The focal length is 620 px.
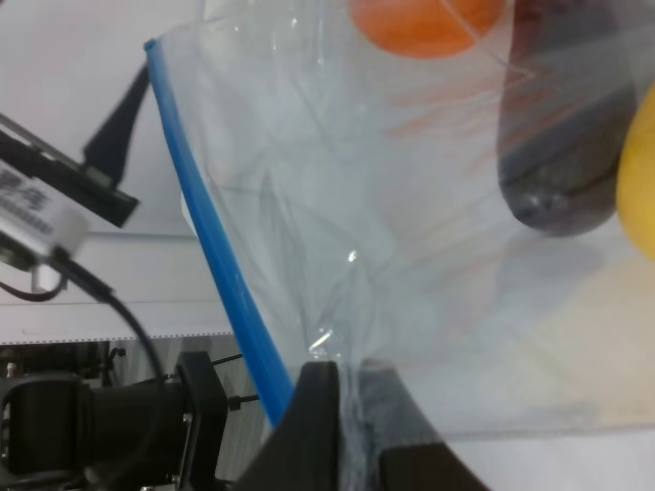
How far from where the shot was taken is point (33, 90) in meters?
0.743

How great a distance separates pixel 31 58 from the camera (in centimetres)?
71.1

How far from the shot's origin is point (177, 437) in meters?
0.587

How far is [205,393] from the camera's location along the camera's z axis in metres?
0.592

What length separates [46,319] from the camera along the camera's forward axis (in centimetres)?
153.8

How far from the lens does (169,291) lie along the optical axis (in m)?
1.556

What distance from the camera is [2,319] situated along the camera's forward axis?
1.492m

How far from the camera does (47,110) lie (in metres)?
0.771
